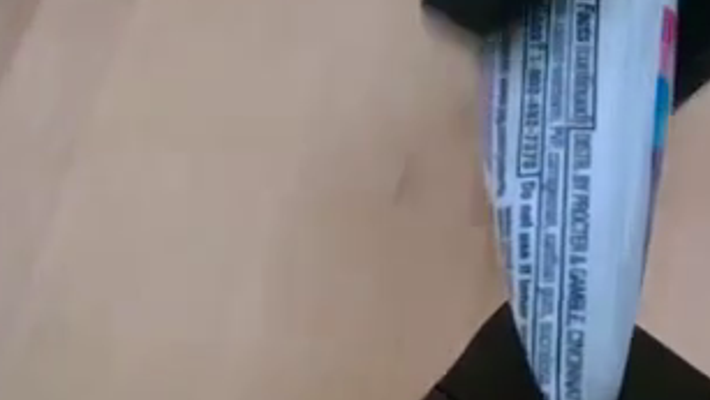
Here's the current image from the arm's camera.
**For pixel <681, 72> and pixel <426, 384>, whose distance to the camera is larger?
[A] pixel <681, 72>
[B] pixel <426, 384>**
B

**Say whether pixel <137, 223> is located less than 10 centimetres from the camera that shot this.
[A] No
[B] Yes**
A

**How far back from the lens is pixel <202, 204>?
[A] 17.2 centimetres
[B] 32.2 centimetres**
A

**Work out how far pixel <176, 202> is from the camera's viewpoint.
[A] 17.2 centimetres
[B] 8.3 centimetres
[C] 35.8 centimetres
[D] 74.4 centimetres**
A

